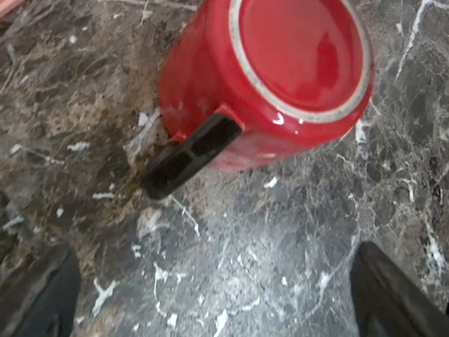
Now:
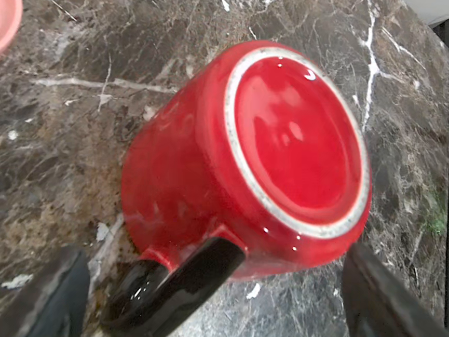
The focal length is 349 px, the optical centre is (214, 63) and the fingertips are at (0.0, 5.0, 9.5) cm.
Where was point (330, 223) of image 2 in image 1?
[318, 113]
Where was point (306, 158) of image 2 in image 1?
[308, 62]
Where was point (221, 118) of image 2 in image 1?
[227, 20]
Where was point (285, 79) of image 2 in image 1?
out of view
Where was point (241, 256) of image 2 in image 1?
[239, 131]
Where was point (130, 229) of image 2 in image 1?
[165, 120]
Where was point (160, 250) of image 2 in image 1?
[185, 133]
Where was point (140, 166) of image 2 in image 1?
[171, 69]
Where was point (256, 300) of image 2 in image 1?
[272, 190]
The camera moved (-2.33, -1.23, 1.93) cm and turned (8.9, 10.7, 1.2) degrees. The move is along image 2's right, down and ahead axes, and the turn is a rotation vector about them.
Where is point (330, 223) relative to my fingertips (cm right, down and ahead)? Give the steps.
Same point in image 1: (318, 113)
Lens distortion: small
Corrected for the turn = (318, 113) rotated by (-8.9, -10.7, -1.2) degrees = (254, 166)
Disparity in x = 254 - 330 = -76 px
Pixels from centre = 254 - 214 = 40 px
Depth = (focal length × move right - pixels from centre × move ahead) / disparity = (349 × (-2.33) - 40 × 1.93) / (-76) = (-813.17 - 77.2) / (-76) = -890.37 / (-76) = 11.7 cm
Right of the camera ≈ 3.9 cm
Down from the camera ≈ 5.0 cm
Offset = (right, down, depth) - fingertips = (3.9, 5.0, 11.7) - (0.0, 5.0, 9.5) = (3.9, 0.0, 2.2) cm
Would the fingertips close on that exact spot? no
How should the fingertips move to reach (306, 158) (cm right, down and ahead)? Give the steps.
Same point in image 1: (308, 62)
Lens distortion: small
Corrected for the turn = (308, 62) rotated by (-8.9, -10.7, -1.2) degrees = (242, 115)
Disparity in x = 242 - 306 = -64 px
Pixels from centre = 242 - 214 = 28 px
Depth = (focal length × move right - pixels from centre × move ahead) / disparity = (349 × (-2.33) - 28 × 1.93) / (-64) = (-813.17 - 54.04) / (-64) = -867.21 / (-64) = 13.6 cm
Right of the camera ≈ 3.6 cm
Down from the camera ≈ 3.4 cm
Offset = (right, down, depth) - fingertips = (3.6, 3.4, 13.6) - (0.0, 5.0, 9.5) = (3.6, -1.6, 4.1) cm
Would the fingertips close on that exact spot? no
